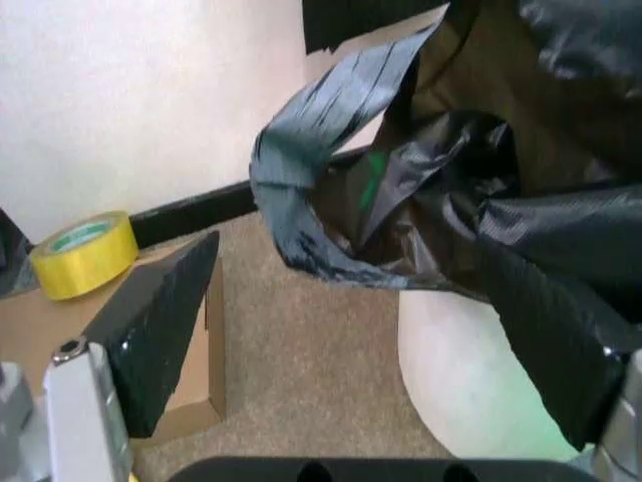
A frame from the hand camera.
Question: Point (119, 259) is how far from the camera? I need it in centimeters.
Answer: 43.8 cm.

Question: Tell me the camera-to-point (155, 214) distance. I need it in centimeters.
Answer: 52.1 cm.

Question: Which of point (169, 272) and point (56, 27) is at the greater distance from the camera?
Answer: Point (56, 27).

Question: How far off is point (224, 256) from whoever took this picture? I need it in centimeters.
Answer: 52.5 cm.

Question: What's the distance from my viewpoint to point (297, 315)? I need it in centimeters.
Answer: 46.1 cm.

